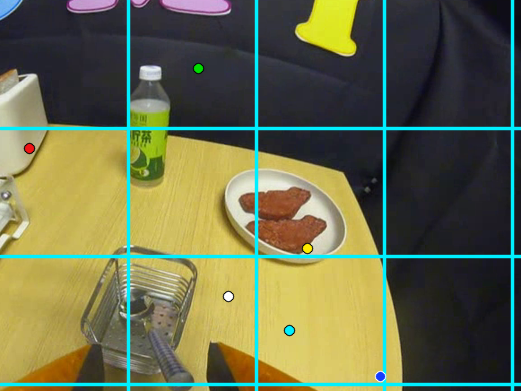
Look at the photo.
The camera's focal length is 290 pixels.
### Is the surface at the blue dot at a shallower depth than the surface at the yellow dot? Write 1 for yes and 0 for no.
1

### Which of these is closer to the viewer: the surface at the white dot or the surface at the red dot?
The surface at the white dot.

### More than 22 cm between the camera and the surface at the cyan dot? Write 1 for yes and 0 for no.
1

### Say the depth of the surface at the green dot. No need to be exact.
Approx. 58 cm.

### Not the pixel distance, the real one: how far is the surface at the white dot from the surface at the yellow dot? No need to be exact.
Approx. 15 cm.

